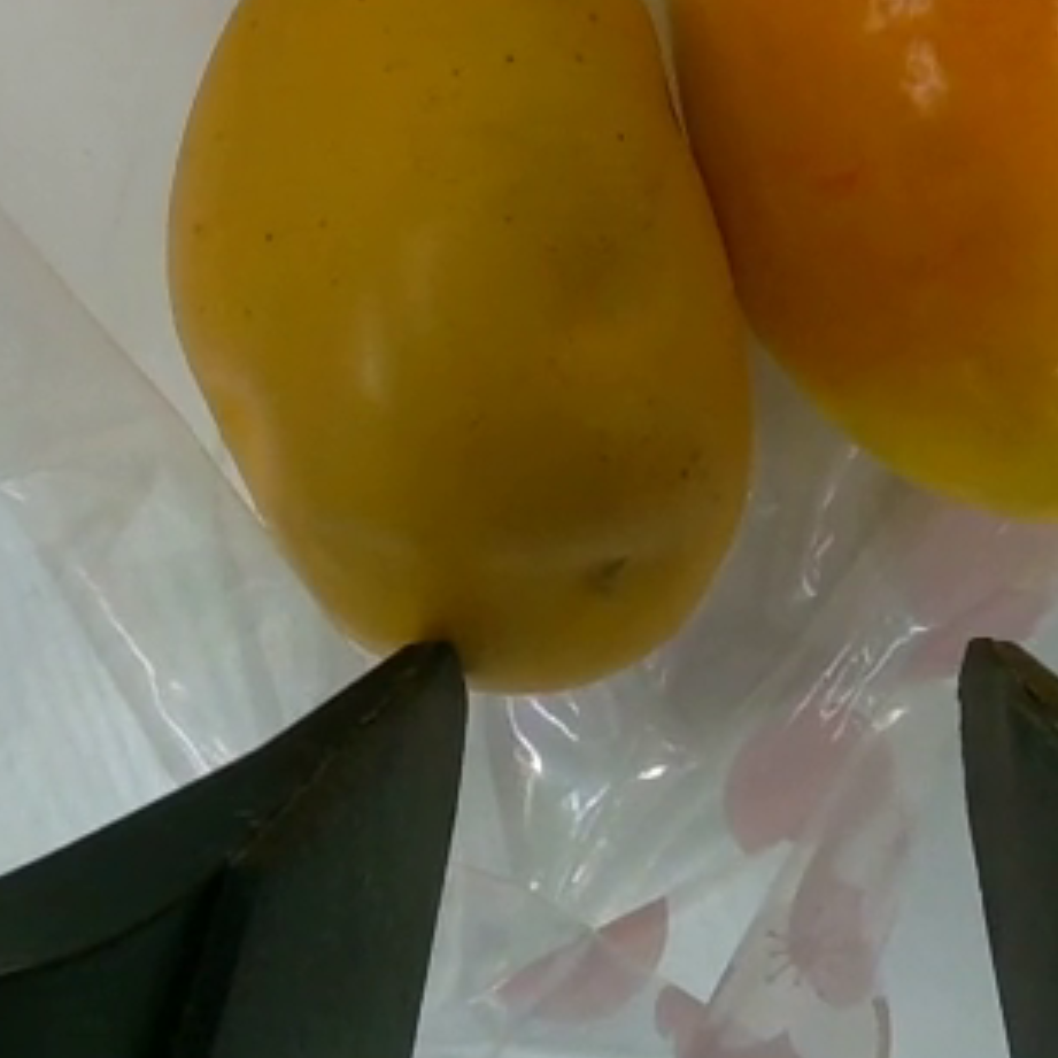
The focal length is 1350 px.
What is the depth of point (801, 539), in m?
0.19
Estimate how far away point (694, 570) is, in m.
0.15
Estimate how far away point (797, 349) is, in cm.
15.9
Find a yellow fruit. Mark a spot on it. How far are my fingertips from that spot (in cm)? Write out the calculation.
Where the fingertips would meet: pixel (705, 679), depth ~ 14.9 cm
Yellow fruit: pixel (460, 322), depth ~ 12.6 cm
Ahead = object depth - fingertip depth = 12.6 - 14.9 = -2.3 cm
Right of the fingertips ~ -2.3 cm
Down from the fingertips ~ -3.6 cm
Distance = sqrt(ahead**2 + right**2 + down**2) = sqrt((-2.3)**2 + (-2.3)**2 + (-3.6)**2) = 4.9 cm
